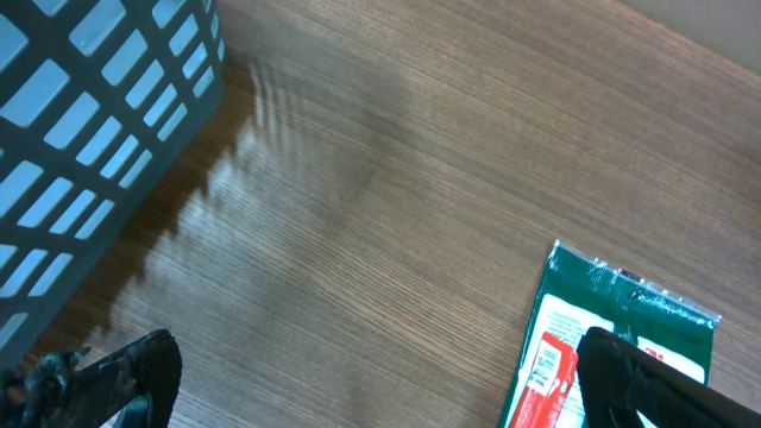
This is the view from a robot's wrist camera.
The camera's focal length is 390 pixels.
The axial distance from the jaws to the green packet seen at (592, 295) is 17 cm.
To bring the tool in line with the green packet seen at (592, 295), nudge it right.
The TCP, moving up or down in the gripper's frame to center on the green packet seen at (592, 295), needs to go 11 cm down.
